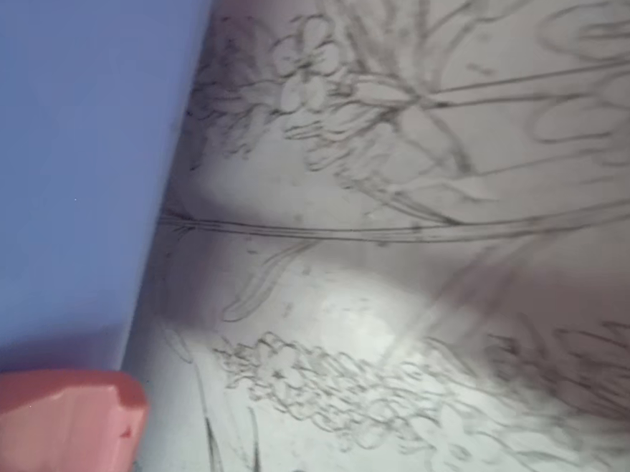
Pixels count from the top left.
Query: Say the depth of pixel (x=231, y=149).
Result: 0.144m
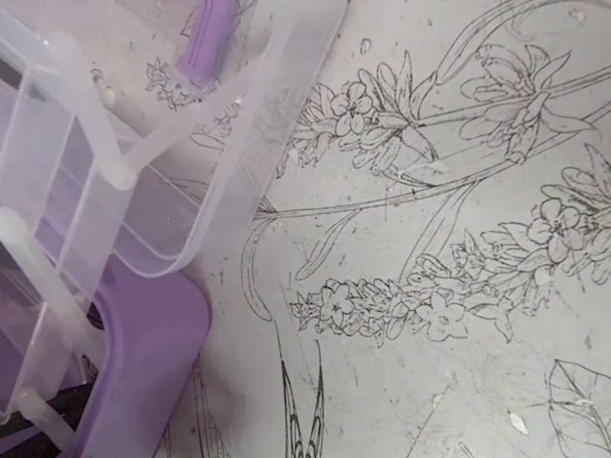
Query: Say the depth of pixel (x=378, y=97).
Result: 0.254m
